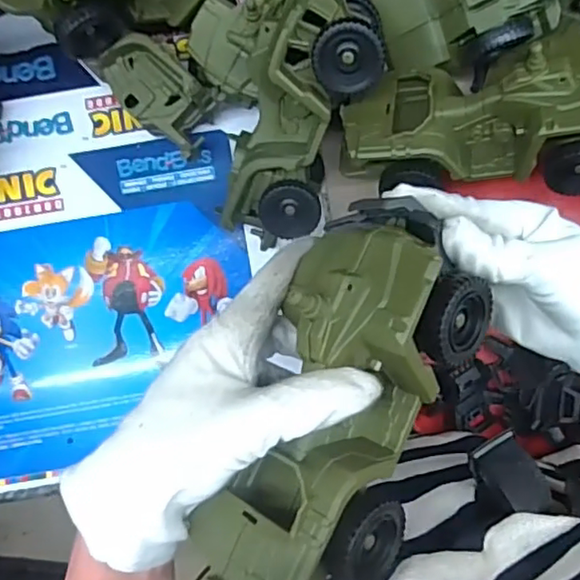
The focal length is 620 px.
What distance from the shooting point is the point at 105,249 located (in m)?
0.532

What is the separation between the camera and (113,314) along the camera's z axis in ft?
1.739

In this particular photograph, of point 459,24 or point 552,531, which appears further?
point 459,24

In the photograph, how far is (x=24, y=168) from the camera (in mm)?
544

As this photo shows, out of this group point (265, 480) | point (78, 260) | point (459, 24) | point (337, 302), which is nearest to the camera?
point (337, 302)

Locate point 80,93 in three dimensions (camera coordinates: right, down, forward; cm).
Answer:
(-17.3, -16.2, 54.3)

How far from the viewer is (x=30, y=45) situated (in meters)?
0.543

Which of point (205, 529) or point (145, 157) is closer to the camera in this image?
point (205, 529)

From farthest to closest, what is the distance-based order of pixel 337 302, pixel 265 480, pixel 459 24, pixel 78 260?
pixel 78 260
pixel 459 24
pixel 265 480
pixel 337 302

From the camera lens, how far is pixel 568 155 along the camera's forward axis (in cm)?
39.5

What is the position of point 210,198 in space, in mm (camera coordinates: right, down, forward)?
(-66, -76, 534)

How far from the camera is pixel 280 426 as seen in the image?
0.258 m

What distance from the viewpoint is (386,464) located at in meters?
0.270

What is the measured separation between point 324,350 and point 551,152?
23.0cm

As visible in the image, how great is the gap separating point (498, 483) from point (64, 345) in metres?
0.371

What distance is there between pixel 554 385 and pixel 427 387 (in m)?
0.235

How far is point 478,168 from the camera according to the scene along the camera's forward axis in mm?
429

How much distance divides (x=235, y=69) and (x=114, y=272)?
19.2cm

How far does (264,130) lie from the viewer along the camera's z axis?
1.480ft

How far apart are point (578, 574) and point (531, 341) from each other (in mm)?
127

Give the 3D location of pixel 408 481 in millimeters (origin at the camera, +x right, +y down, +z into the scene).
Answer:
(74, 120, 373)

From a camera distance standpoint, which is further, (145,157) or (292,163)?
(145,157)

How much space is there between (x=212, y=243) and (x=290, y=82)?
0.174 m
